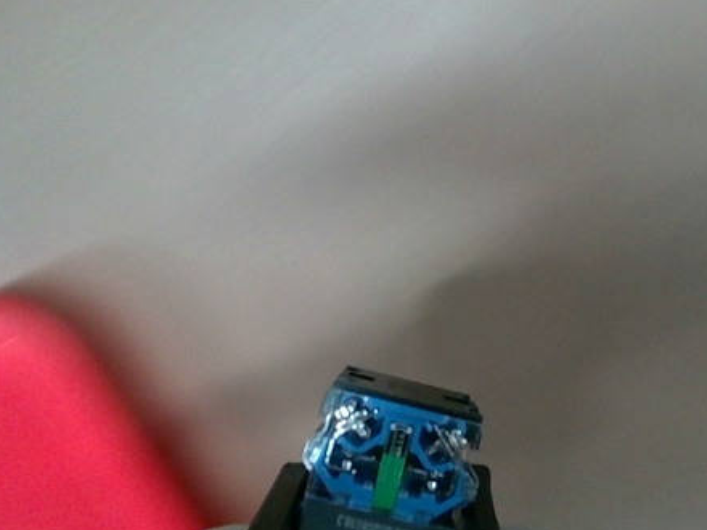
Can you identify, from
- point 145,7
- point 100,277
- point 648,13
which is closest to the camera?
point 648,13

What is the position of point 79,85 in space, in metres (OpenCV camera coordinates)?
(-0.092, -0.061, 0.221)

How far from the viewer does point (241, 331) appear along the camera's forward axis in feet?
0.784

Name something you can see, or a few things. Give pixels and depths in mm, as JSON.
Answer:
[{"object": "button", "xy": [391, 474], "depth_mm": 133}]

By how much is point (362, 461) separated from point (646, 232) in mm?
134

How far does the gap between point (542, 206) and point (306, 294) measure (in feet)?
0.297

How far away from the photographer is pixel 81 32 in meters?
0.216

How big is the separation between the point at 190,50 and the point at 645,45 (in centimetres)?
14.9

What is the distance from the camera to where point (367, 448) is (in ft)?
0.447

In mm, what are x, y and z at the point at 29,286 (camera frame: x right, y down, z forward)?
(-120, 8, 245)

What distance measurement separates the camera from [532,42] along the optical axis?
0.641 feet

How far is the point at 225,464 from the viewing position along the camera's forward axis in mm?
256

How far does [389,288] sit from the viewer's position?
0.227 meters

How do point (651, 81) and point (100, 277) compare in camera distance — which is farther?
point (100, 277)

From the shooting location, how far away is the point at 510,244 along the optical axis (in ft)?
0.708

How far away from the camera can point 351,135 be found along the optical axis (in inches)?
8.38

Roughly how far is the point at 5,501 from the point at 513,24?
0.899 feet

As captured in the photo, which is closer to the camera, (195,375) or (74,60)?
(74,60)
